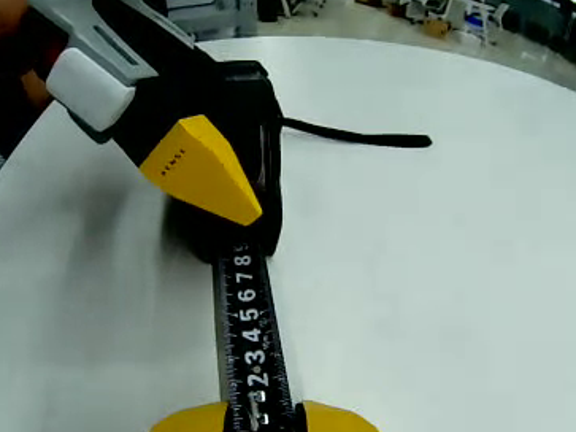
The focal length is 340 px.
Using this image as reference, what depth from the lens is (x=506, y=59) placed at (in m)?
3.235

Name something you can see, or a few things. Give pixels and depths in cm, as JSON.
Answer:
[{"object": "blade", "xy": [251, 327], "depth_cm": 12.9}, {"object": "case", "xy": [238, 137], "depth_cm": 14.4}]

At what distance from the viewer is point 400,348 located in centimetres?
14.6

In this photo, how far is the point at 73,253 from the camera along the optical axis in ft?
0.570

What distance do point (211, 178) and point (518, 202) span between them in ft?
0.812

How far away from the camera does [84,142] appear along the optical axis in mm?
263

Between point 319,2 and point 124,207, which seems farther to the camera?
point 319,2

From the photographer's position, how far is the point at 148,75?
10.8 centimetres

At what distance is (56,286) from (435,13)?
4.871 metres

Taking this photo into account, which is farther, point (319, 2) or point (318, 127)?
point (319, 2)

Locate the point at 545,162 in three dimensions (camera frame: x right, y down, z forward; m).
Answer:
(0.286, -0.064, 0.290)

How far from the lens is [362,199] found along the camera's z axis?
0.718ft

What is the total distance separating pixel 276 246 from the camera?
6.77 inches

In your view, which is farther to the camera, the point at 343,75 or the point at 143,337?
the point at 343,75

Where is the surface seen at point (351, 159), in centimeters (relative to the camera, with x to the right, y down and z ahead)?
(4.9, -4.3, 25.1)

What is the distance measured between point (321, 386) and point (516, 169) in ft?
0.909

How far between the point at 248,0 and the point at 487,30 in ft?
15.172

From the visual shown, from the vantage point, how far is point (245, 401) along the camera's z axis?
4.19 inches
